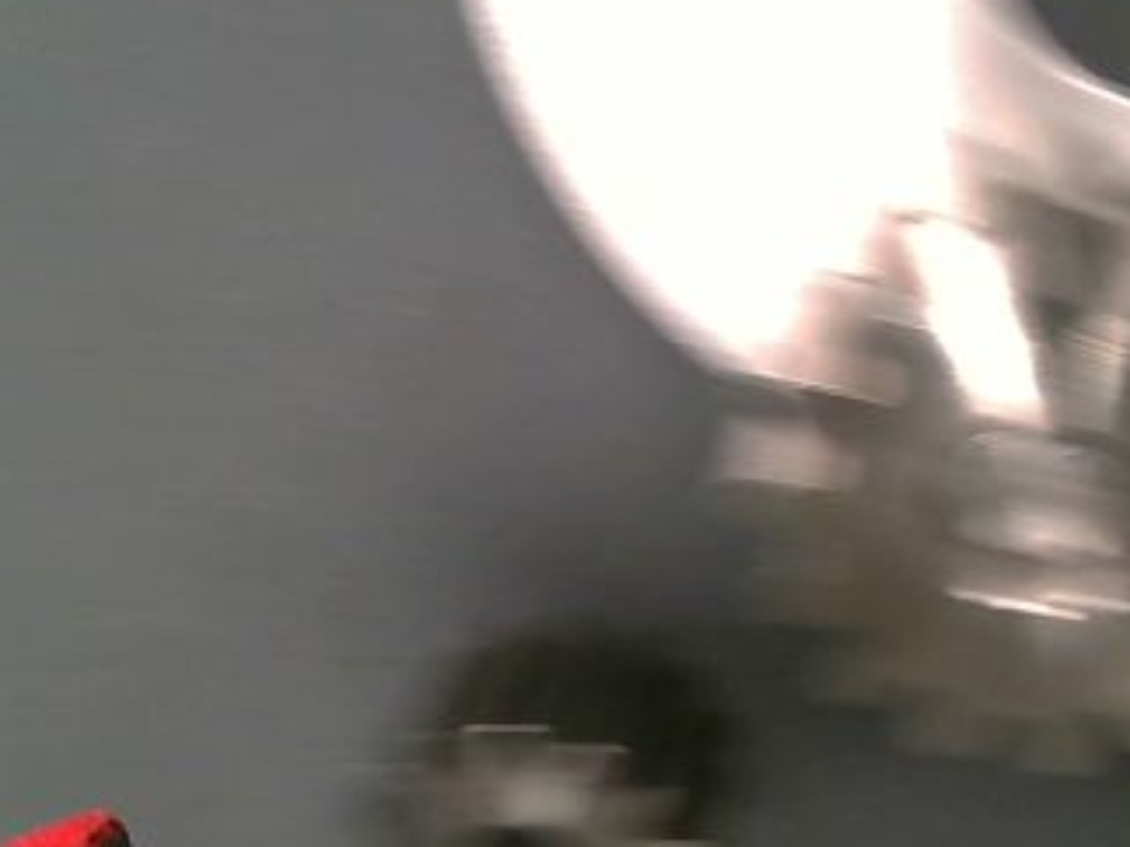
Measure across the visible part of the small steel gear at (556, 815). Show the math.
Real size ≈ 4.1 cm
Endpoints: (400, 815), (718, 815)
Size in pixels = 718 − 400 = 318 px
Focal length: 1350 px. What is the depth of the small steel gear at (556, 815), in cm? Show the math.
Depth = focal length × real size ÷ size in pixels = 1350 × 4.1 ÷ 318 = 17.4 cm
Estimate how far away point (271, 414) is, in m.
0.154
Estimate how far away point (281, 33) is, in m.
0.134
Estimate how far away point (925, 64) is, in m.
0.118
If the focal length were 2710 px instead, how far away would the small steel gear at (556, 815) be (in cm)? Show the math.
Depth = focal length × real size ÷ size in pixels = 2710 × 4.1 ÷ 318 = 34.9 cm
